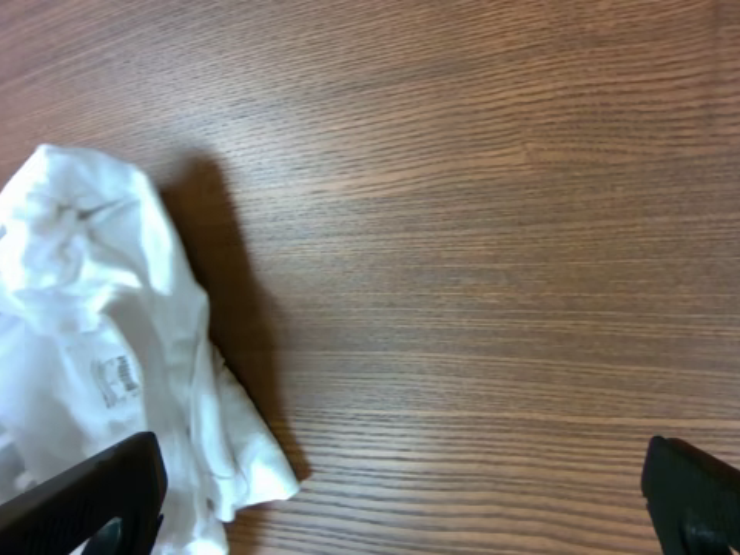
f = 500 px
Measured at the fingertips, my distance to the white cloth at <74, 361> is 10 inches.
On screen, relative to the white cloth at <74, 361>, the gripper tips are lower.
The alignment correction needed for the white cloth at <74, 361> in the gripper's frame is 7 inches to the left and 3 inches down.
